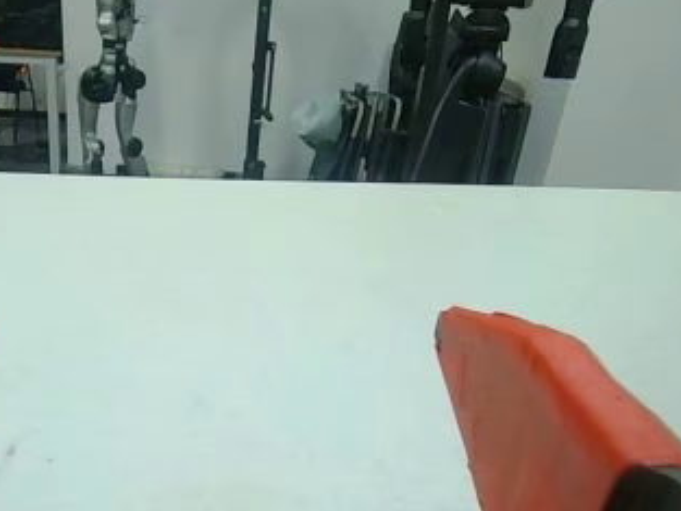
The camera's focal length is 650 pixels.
nearer of point (196, 292) and point (240, 109) ... point (196, 292)
point (288, 355) distance from lens ... 0.309 meters
point (220, 453) depth from viewpoint ... 0.222 meters
farthest of point (290, 327) and point (168, 33) ... point (168, 33)
Distance (point (168, 33), point (240, 109)) ... 0.440 meters
